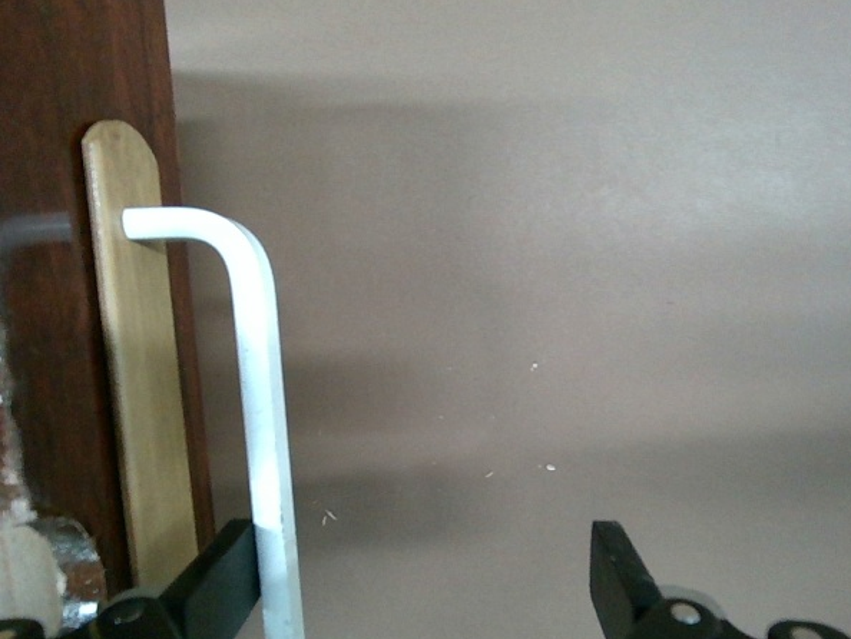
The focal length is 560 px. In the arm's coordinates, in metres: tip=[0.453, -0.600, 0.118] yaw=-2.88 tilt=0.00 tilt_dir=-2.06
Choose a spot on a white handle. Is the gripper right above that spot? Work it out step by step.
White handle: at (265, 426)
Going straight down, the gripper lands at: (443, 441)
Offset right in the image ≈ -0.038 m
Offset up in the image ≈ 0.044 m
Image right, in the arm's axes = (cos(yaw), sin(yaw)) = (cos(-2.88), sin(-2.88)) = (-0.966, -0.259)
Image up, in the arm's axes = (-sin(yaw), cos(yaw)) = (0.259, -0.966)
Move = offset right · image right + offset up · image up = -0.038 · (-0.966, -0.259) + 0.044 · (0.259, -0.966) = (0.048, -0.033) m
Target = tip + move = (0.453, -0.600) + (0.048, -0.033) = (0.501, -0.633) m
Length of the move = √(0.048² + (-0.033)²) = 0.058 m
Lined up (within 0.02 m)? 0.058 ≥ 0.02, so no
